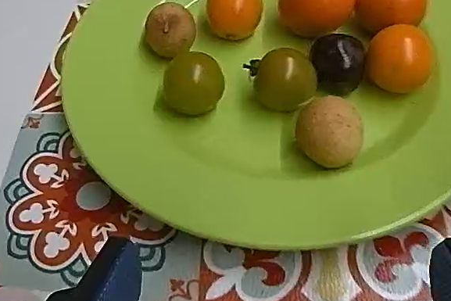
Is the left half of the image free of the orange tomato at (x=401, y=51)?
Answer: Yes
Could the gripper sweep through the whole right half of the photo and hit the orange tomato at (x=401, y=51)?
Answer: Yes
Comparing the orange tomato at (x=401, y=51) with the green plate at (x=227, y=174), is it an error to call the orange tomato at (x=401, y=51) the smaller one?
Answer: No
